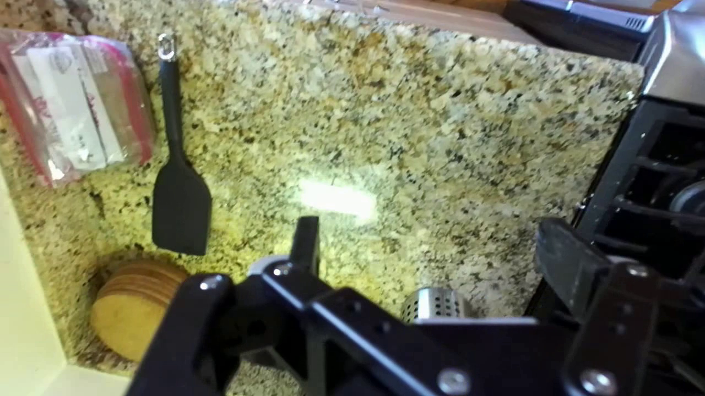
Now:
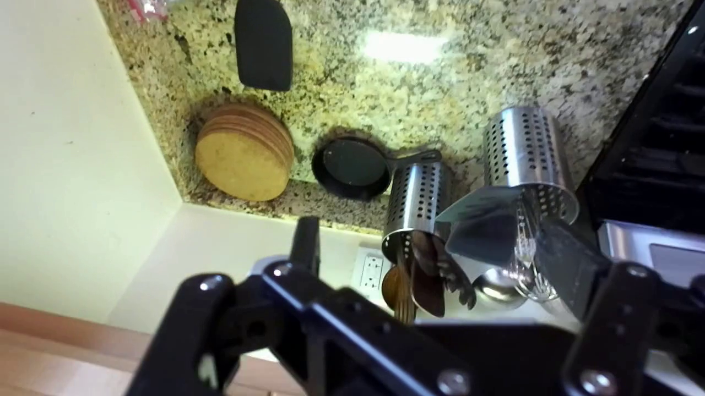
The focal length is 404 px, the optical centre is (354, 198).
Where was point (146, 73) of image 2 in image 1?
[46, 232]
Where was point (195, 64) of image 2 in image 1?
[108, 220]
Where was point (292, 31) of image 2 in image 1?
[212, 201]
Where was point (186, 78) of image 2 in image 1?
[97, 231]
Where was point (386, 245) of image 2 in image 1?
out of view
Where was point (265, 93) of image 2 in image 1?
[180, 253]
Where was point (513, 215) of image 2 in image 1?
out of view
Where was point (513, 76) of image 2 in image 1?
[426, 261]
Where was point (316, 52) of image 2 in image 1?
[235, 221]
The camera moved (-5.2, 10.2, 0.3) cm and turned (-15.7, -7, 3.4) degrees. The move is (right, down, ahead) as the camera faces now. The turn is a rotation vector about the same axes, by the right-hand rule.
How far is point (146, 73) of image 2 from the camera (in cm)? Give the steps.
Same point in image 1: (46, 232)
Lens distortion: small
Without the rotation = (46, 232) rotated by (15.7, 7, -3.4) degrees = (115, 138)
Shift in y = 138 - 73 = 65 px
Pixels from centre = 138 - 198 = -60 px
Depth = (focal length · move down - pixels from centre · move ahead) / shift = (404 · 10.2 - (-60) · 0.3) / 65 = (4120.8 - (-18)) / 65 = 4138.8 / 65 = 63.7 cm
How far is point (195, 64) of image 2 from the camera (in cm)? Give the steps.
Same point in image 1: (108, 220)
Lens distortion: small
Without the rotation = (108, 220) rotated by (15.7, 7, -3.4) degrees = (166, 123)
Shift in y = 123 - 64 = 59 px
Pixels from centre = 123 - 198 = -75 px
Depth = (focal length · move down - pixels from centre · move ahead) / shift = (404 · 10.2 - (-75) · 0.3) / 59 = (4120.8 - (-22.5)) / 59 = 4143.3 / 59 = 70.2 cm
